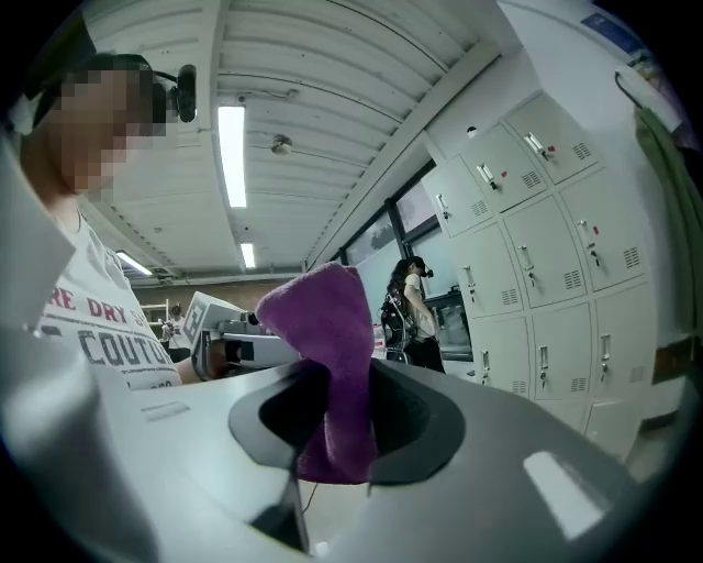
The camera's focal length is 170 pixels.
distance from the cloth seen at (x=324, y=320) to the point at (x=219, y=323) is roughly 192 millimeters
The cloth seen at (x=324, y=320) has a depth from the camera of 86 millimeters.
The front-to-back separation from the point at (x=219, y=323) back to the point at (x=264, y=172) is 1548 millimeters.
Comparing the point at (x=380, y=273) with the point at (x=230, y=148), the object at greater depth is the point at (x=380, y=273).
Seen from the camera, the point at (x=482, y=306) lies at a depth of 712 millimeters.
